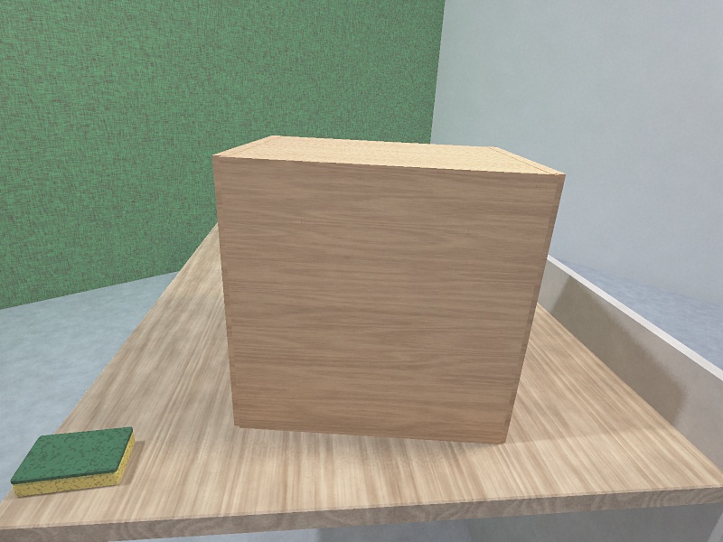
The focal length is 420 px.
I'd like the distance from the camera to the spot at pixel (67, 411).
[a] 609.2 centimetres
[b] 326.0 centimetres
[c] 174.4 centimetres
c
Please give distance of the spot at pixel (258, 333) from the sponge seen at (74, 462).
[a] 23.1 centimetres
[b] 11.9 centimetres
a
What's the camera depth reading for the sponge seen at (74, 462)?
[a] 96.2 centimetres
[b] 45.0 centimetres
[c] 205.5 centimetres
b
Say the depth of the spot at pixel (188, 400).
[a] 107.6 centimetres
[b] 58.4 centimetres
b
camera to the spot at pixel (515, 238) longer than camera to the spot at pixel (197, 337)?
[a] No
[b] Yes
a
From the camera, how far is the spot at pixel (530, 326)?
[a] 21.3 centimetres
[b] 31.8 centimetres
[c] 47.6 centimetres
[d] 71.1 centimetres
c
